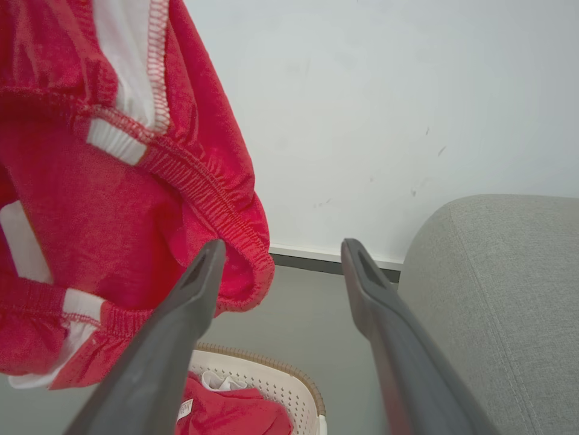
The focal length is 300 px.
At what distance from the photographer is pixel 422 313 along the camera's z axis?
39.0 centimetres

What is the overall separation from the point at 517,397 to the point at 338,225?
55.4 cm

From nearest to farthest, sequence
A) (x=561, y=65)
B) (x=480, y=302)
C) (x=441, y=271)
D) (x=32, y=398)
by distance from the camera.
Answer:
(x=480, y=302)
(x=441, y=271)
(x=561, y=65)
(x=32, y=398)

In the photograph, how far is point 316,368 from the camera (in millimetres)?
590

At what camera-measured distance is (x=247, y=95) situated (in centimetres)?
63.3

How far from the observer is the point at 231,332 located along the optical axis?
680 mm

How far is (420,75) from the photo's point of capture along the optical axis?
1.746 ft

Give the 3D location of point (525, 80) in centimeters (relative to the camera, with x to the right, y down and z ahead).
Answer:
(39.4, -23.1, 49.4)

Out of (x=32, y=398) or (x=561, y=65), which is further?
(x=32, y=398)

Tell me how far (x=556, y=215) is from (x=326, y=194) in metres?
0.432

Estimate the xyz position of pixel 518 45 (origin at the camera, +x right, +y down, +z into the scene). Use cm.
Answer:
(36.6, -27.6, 47.2)

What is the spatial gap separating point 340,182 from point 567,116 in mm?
420

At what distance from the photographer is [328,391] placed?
0.546m

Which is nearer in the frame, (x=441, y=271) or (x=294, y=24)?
(x=441, y=271)

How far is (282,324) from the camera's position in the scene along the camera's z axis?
69.7 centimetres

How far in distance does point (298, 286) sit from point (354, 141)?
0.406 meters

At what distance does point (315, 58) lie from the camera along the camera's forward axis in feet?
1.844
